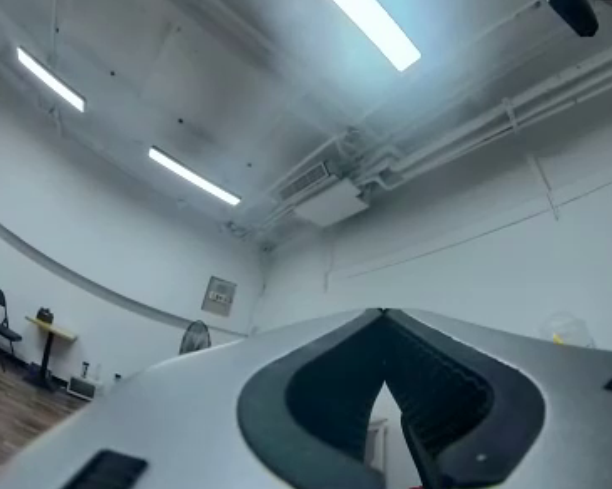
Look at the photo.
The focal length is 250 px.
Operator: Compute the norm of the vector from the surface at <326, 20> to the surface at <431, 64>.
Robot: 3.6 ft.
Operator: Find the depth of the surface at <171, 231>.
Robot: 14.2 ft.
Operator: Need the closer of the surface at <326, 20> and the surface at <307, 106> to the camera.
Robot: The surface at <326, 20>.
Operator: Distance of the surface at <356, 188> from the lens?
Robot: 8.8 ft.
